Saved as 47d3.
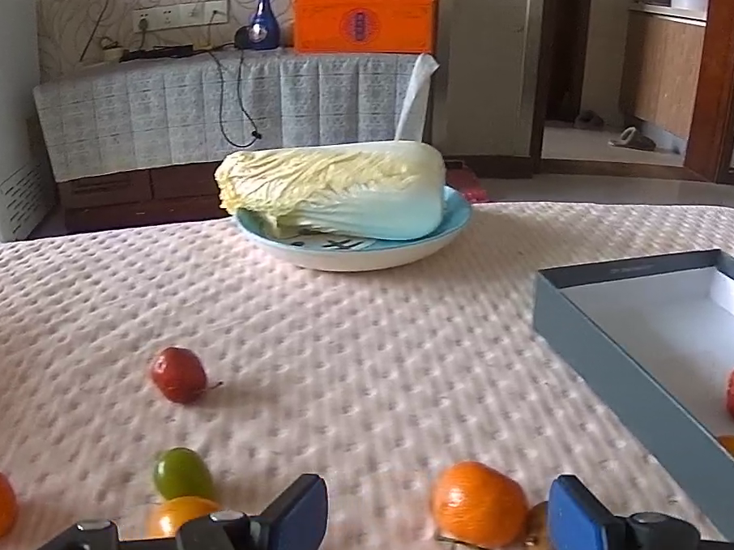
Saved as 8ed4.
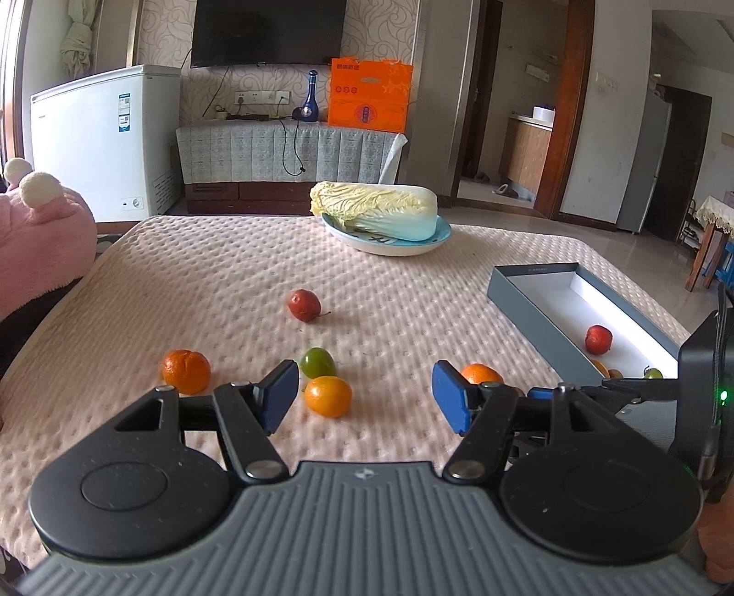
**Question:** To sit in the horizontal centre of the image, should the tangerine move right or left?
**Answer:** Right

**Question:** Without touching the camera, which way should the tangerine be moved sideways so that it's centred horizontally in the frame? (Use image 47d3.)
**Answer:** Left

